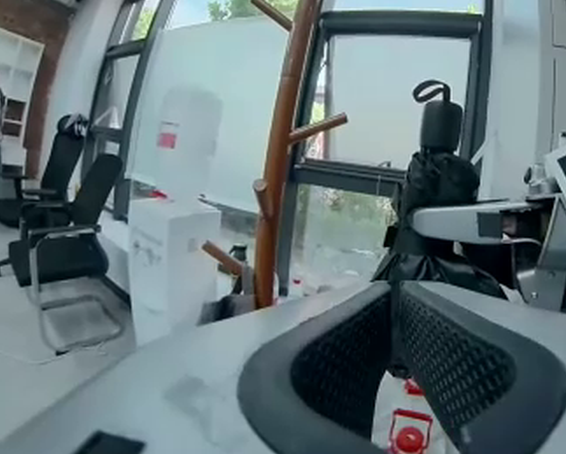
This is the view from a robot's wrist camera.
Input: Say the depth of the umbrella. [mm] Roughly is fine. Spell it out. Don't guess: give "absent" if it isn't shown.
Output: one hundred ninety-seven millimetres
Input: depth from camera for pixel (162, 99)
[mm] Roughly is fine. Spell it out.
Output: two thousand forty-eight millimetres
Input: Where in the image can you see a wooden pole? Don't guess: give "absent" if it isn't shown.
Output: (288, 144)
